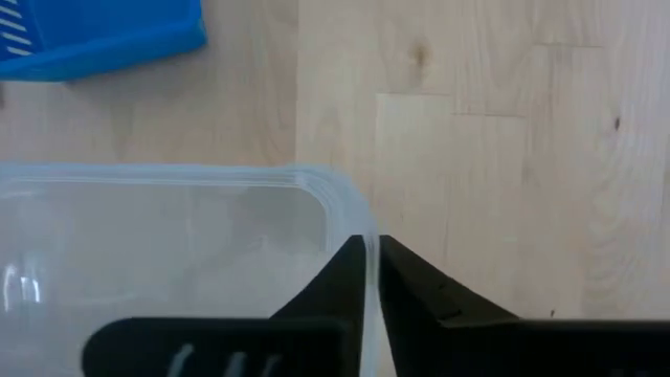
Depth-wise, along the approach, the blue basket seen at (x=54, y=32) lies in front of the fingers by 11 centimetres.
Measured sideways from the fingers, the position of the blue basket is 17 centimetres to the left.
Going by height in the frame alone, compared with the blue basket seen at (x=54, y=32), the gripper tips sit lower.
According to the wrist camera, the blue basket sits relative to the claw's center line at 7 centimetres up.
